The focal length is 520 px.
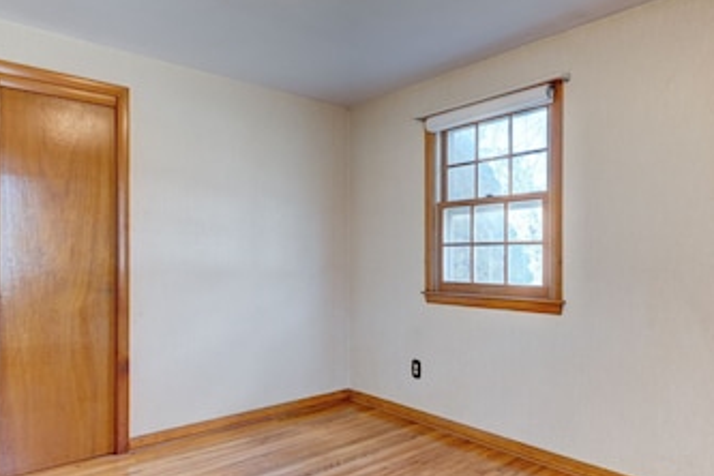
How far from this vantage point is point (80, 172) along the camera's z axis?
2.84 meters

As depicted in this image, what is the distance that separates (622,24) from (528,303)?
147cm

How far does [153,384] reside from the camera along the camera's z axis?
3048 millimetres

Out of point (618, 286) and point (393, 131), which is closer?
point (618, 286)

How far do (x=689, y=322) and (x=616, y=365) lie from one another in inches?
15.3

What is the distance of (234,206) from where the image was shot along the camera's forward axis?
350 centimetres

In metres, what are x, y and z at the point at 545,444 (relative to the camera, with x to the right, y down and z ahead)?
(1.02, 1.14, 2.85)

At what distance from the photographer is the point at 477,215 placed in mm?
3336

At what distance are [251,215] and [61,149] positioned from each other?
1238 mm

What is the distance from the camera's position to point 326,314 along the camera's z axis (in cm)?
402

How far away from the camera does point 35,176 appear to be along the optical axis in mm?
2678

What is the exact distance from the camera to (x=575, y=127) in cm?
281

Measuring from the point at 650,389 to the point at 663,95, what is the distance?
4.47 ft

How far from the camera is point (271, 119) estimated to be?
372cm

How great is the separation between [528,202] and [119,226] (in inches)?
92.1

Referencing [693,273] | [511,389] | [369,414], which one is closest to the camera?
[693,273]

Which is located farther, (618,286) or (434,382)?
(434,382)

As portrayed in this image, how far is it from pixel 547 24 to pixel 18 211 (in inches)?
113

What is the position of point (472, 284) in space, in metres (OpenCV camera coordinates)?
(0.72, 0.30, 3.34)

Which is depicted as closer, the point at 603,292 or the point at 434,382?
the point at 603,292

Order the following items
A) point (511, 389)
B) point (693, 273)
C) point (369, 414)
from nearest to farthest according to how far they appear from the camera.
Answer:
1. point (693, 273)
2. point (511, 389)
3. point (369, 414)

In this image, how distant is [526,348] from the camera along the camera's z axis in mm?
2980

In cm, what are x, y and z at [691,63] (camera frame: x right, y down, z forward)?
(147, -76, 244)
